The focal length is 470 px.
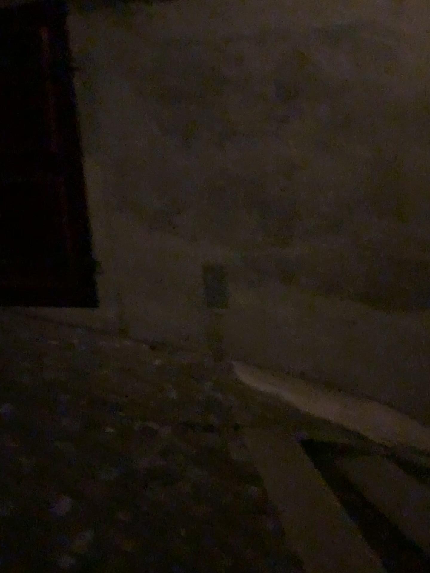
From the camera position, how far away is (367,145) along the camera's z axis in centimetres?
269

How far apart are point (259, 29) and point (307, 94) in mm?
453

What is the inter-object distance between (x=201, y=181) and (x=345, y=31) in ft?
3.80

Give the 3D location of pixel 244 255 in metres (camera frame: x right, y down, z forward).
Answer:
(0.19, -0.16, 3.02)

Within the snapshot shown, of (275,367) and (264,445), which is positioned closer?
(264,445)

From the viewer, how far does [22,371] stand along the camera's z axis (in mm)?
2645

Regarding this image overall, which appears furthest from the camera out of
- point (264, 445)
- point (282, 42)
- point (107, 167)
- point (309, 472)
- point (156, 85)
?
point (107, 167)

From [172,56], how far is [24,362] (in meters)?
2.03

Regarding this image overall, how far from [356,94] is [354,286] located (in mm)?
1130

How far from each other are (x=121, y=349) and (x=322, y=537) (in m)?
1.82

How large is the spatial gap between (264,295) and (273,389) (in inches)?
23.7

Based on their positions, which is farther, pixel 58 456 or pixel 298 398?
pixel 298 398

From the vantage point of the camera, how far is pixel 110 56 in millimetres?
2885

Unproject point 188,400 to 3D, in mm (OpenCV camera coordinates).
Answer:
(-148, 690, 2674)

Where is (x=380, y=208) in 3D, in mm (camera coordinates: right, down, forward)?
(985, -426, 2758)

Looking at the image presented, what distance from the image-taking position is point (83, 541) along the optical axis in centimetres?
159

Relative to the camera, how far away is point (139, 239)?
3.13 meters

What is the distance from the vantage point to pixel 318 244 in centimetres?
290

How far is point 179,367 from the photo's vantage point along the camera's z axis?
306 centimetres

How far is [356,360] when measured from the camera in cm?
303

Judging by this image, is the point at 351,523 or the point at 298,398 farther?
the point at 298,398

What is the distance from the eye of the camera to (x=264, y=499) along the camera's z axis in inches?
74.8

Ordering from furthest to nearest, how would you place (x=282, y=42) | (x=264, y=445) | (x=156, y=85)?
(x=156, y=85) > (x=282, y=42) > (x=264, y=445)
